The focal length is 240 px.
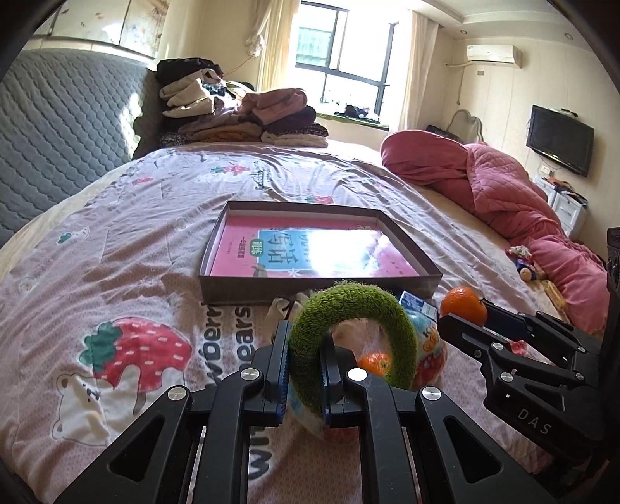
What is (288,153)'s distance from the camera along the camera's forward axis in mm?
867

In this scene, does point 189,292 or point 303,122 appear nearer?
point 189,292

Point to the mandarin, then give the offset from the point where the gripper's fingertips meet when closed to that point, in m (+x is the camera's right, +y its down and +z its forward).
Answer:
(463, 304), offset (0.104, -0.009, 0.002)

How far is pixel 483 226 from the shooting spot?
0.636 metres

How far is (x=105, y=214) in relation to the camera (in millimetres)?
351

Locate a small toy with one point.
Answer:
[523,260]

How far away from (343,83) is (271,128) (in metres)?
2.628

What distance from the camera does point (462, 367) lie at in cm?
20.1

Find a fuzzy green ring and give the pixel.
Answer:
[357, 299]

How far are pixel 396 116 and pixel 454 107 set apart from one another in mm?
952

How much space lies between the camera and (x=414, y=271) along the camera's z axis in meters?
0.333

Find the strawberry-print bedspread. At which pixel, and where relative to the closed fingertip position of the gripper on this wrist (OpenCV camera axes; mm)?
[128,240], offset (-275, -73, 164)

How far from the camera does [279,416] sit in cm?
6.3

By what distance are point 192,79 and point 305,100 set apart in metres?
0.671

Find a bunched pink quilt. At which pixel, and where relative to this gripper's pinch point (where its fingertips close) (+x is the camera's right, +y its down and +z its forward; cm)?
(504, 194), offset (64.7, -26.8, 42.6)

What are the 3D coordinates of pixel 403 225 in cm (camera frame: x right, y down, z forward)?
(21.2, -8.9, 48.7)

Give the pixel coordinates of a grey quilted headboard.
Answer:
(58, 136)

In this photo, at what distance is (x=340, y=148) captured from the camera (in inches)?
50.35

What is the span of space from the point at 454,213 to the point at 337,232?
1.725 feet

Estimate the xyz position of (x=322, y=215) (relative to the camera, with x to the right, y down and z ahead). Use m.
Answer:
(0.032, -0.095, 0.447)

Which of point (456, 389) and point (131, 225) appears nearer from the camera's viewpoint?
point (456, 389)

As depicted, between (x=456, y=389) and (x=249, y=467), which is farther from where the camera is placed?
(x=456, y=389)

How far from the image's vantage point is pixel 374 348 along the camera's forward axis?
21.5 centimetres
